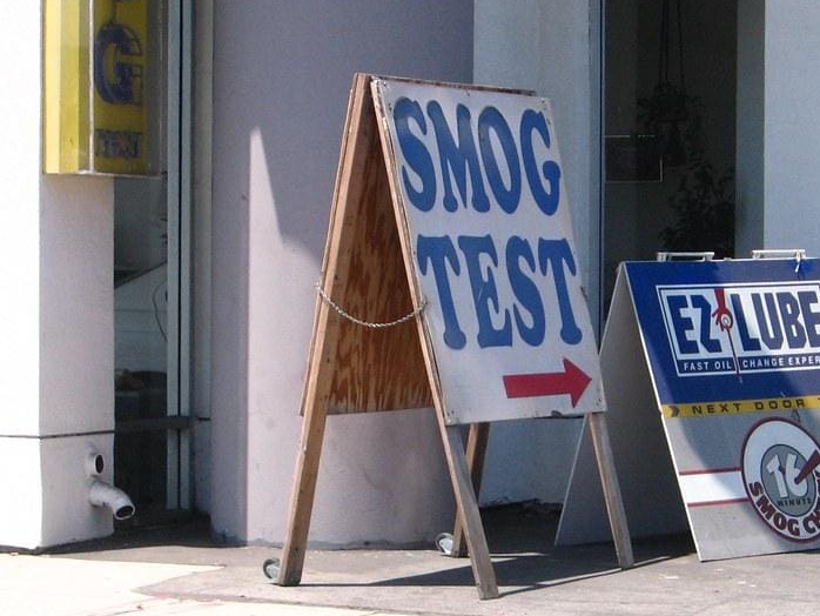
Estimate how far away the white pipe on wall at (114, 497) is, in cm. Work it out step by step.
Edges: (88, 486), (134, 515)
True size ≈ 29.6 cm
Size in pixels = √((134 - 88)² + (515 - 486)²) = 54 px
Focal length ≈ 1820 px
Depth = focal length · true size / size in pixels = 1820 · 29.6 / 54 = 997.6 cm
